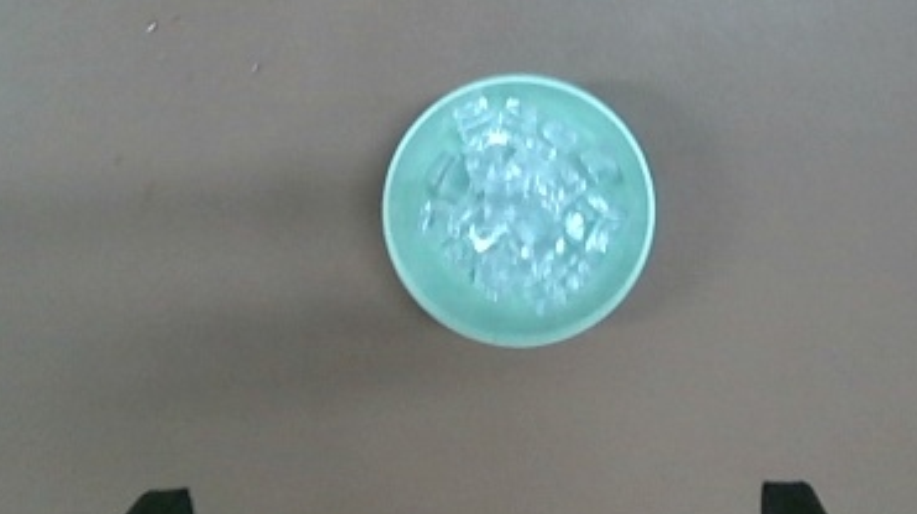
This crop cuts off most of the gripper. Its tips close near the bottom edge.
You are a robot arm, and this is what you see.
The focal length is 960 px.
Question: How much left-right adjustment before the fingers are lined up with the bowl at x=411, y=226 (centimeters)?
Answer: 5.2 centimeters left

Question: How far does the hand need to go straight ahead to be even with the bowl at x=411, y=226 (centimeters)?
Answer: 32.3 centimeters

